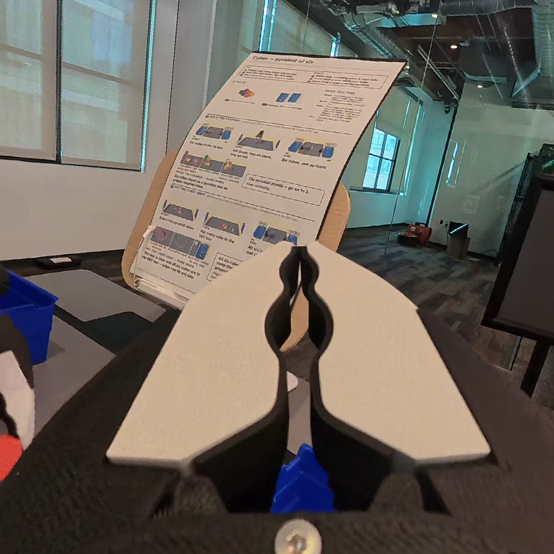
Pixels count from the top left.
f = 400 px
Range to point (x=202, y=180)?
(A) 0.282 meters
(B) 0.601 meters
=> B
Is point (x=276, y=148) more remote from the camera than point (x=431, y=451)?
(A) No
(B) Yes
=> B
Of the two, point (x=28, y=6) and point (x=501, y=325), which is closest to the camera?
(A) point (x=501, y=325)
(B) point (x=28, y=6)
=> A
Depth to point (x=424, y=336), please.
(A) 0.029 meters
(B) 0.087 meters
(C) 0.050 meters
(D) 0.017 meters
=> B
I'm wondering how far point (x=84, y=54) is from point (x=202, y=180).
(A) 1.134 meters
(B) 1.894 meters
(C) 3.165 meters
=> C
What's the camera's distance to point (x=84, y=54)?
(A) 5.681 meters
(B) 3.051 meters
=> B
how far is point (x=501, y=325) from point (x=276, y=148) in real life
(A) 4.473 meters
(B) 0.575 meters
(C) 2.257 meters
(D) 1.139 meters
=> B
